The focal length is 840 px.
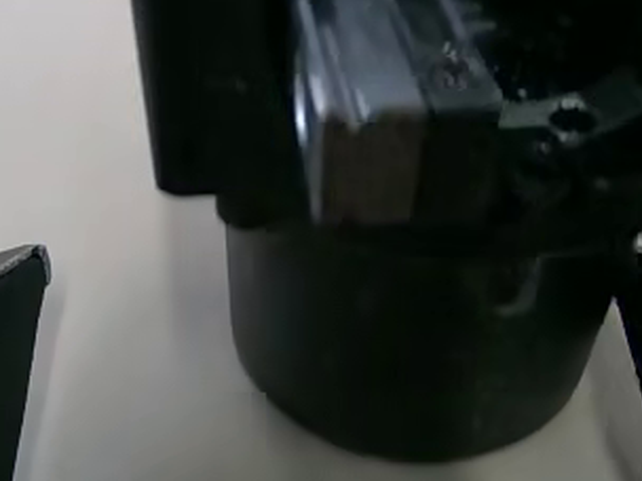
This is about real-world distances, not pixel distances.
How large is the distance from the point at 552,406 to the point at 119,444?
5.2cm

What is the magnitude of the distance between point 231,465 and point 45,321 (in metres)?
0.034

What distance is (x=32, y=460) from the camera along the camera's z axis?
3.84 inches

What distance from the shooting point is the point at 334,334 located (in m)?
0.085

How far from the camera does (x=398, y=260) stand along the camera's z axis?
7.3cm

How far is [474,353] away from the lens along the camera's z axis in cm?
8.4

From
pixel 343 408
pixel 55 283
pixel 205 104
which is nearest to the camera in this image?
pixel 205 104

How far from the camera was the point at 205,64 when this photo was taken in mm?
60

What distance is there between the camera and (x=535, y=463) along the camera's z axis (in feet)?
0.328

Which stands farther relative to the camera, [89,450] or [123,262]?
[123,262]

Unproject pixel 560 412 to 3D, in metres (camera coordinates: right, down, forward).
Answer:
(0.029, 0.021, 0.105)

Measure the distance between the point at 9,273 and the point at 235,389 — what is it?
33 mm

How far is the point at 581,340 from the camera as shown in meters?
0.094

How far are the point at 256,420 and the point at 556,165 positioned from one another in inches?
2.17

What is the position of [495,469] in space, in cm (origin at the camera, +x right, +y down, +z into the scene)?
(2.0, 2.6, 9.9)

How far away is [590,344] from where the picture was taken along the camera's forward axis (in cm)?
9.9

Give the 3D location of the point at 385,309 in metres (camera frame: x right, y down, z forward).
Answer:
(0.006, 0.006, 0.079)

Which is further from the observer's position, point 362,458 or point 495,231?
point 362,458

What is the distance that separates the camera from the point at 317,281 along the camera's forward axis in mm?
80

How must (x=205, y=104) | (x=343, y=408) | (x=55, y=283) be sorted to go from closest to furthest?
1. (x=205, y=104)
2. (x=343, y=408)
3. (x=55, y=283)

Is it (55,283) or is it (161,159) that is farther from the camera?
(55,283)

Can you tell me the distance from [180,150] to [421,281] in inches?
0.99
